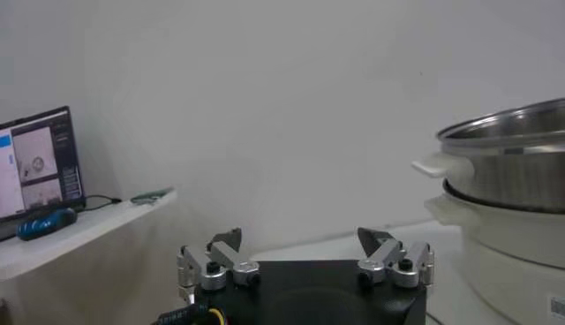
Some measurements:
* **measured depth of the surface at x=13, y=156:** 72.8 cm
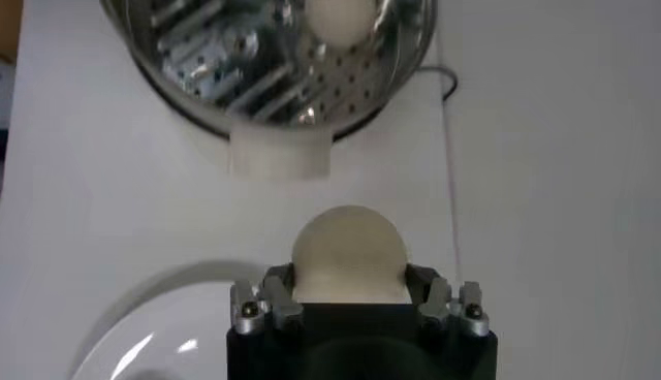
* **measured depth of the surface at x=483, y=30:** 64.0 cm
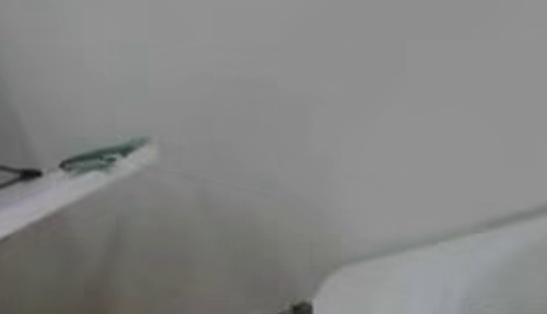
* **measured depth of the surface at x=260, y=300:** 84.5 cm
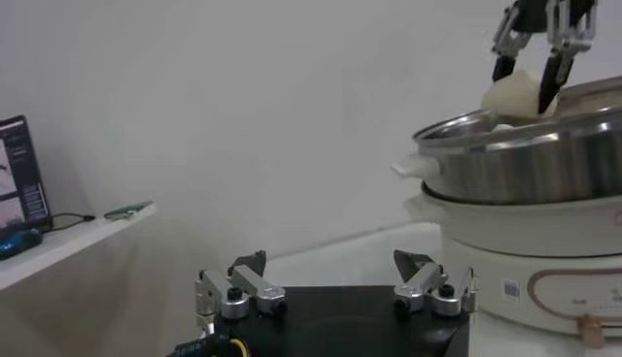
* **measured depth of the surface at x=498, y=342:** 33.4 cm
